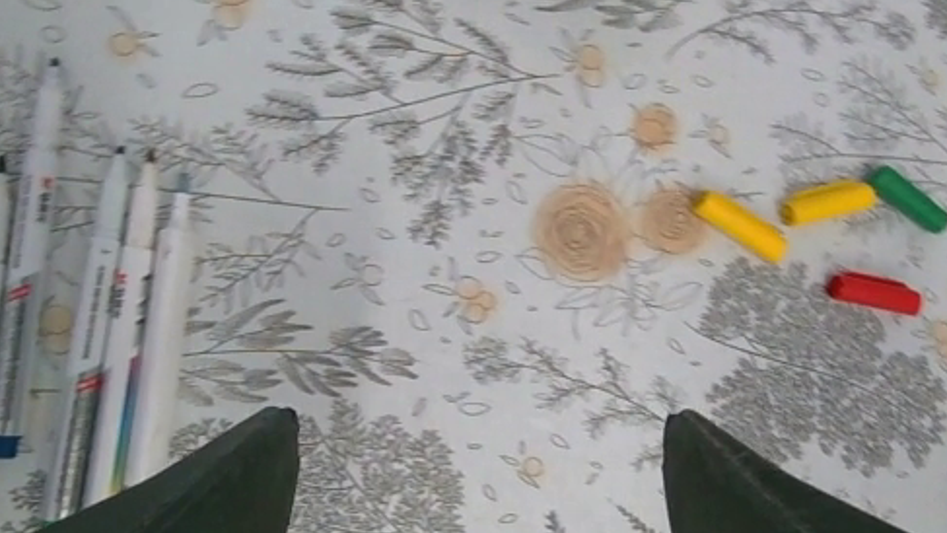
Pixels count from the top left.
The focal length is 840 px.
### If you scanned the image starting at its right edge, which would you reach last, the green cap near [899, 193] or the white pen near [34, 195]?
The white pen

### Measuring each object's horizontal distance from the right edge of the image, which is closer, the white-barrelled pen near [172, 267] or the yellow cap near [716, 209]?
The yellow cap

### If this photo were mirrored horizontally, which would appear on the left, the white-barrelled pen near [172, 267] or the yellow cap near [716, 209]?
The yellow cap

### Are both of these false from the camera's view: 'the green cap near [899, 193] is right of the gripper' and 'the gripper is left of the green cap near [899, 193]'?
No

